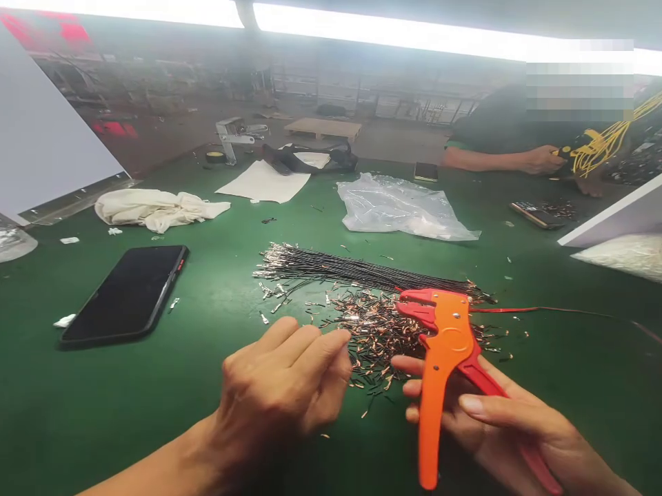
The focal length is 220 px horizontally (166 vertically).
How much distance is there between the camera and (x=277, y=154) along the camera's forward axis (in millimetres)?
576

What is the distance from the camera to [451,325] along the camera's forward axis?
19.5cm

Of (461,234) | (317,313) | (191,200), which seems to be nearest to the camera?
(317,313)

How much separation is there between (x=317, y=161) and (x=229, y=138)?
0.246m

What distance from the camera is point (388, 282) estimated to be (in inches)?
12.47

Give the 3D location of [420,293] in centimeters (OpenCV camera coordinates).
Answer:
(9.5, 6.3, 22.4)

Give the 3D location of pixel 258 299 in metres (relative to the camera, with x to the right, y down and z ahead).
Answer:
(-0.095, 0.091, 0.298)

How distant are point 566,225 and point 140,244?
2.862ft

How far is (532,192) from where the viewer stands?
62.8 centimetres

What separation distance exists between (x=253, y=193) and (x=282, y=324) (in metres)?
0.447

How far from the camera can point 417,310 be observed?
0.211 metres

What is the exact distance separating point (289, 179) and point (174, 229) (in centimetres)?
31.5

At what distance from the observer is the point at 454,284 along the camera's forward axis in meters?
0.315

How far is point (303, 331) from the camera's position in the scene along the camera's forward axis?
16.1 centimetres

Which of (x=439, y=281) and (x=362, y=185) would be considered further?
(x=362, y=185)

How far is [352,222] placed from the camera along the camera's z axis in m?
0.413

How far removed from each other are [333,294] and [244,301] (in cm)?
11.8

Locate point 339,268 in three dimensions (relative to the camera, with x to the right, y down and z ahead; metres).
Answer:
(0.014, 0.042, 0.332)

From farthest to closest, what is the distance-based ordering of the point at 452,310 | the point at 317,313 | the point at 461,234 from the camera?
the point at 461,234
the point at 317,313
the point at 452,310

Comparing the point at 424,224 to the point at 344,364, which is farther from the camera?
the point at 424,224

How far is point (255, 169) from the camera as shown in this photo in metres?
0.640

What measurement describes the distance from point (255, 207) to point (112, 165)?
0.335 m
